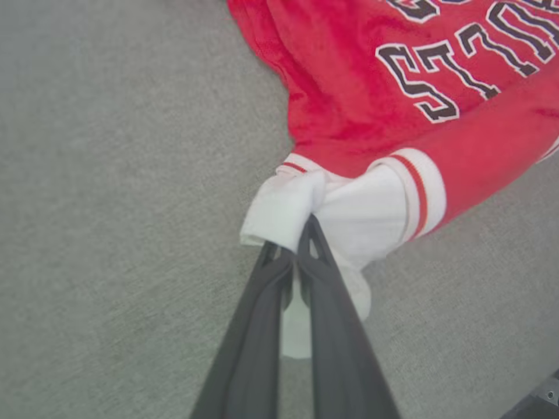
Prompt: How far away from the viewer does the spot at pixel <543, 275> sit?
Response: Somewhere near 17 centimeters.

Prompt: distance camera the spot at pixel <496, 106>
Response: 14 centimeters or so.

Prompt: For the spot at pixel <106, 45> and the spot at pixel <386, 94>, whose distance to the camera is larger?
Response: The spot at pixel <106, 45> is more distant.

Prompt: Checking: how far is the spot at pixel <17, 368> from the spot at pixel <56, 331>?
Response: roughly 3 centimeters

